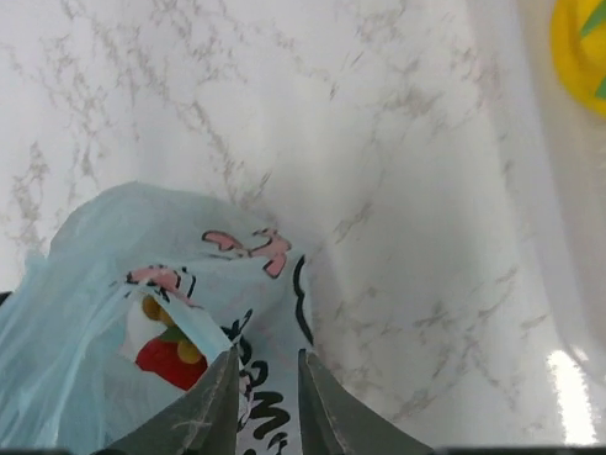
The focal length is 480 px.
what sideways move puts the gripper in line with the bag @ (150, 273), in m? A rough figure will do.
0.05 m to the left, more or less.
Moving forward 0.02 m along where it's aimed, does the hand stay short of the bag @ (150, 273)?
yes
